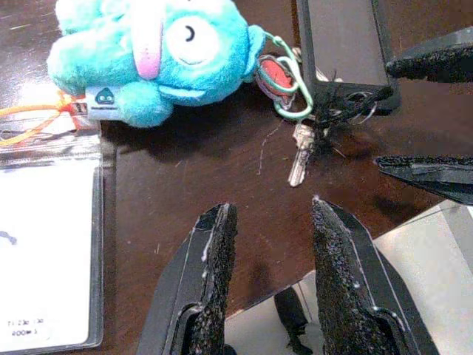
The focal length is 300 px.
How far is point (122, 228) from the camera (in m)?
0.148
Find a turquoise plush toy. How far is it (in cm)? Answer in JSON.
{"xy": [170, 53], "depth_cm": 13.3}
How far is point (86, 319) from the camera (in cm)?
13.0
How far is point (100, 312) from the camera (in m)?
0.132
